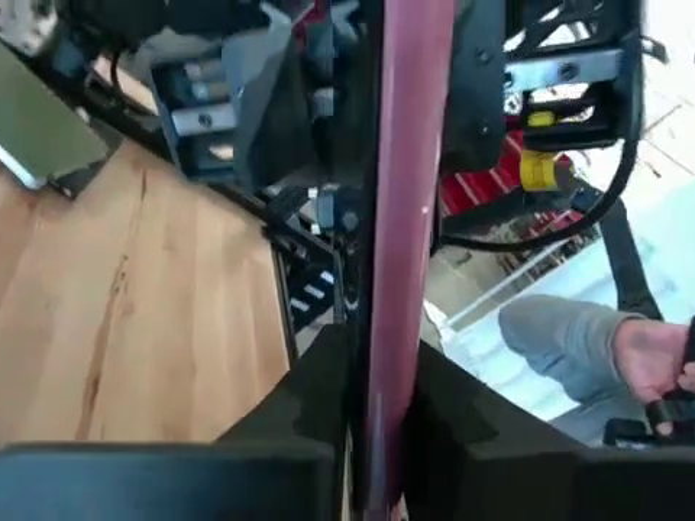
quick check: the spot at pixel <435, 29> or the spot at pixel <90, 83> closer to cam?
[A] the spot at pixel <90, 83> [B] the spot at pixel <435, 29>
[B]
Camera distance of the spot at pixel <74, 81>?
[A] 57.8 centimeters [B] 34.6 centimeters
[A]
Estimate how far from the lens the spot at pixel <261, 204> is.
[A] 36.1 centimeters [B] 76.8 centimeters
[B]
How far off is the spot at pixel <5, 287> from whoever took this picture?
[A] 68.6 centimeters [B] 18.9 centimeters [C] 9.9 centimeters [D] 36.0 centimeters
[D]
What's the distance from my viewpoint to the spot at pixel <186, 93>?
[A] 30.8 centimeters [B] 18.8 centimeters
[B]
